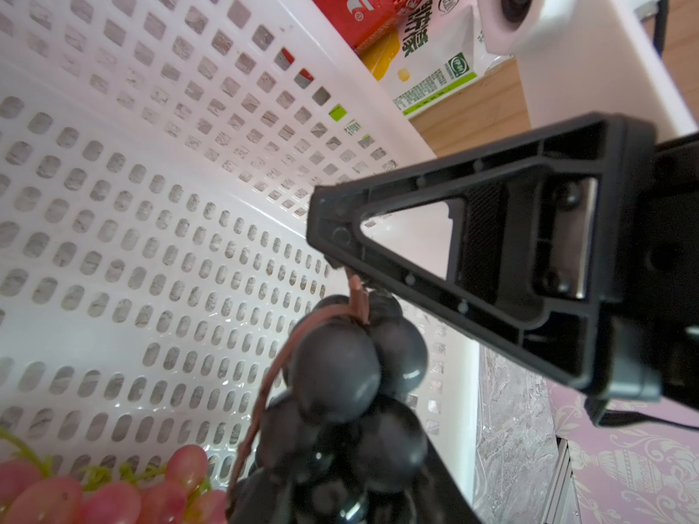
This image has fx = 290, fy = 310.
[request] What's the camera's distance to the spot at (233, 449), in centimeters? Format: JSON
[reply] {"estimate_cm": 17.9}
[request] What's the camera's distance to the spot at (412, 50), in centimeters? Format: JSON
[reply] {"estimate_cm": 19.5}
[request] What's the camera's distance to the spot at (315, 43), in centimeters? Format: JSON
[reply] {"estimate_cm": 11.8}
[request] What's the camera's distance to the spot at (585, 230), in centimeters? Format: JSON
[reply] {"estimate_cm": 7.0}
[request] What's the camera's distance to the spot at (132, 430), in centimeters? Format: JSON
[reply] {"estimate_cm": 14.5}
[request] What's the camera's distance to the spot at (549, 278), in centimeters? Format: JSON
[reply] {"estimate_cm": 7.6}
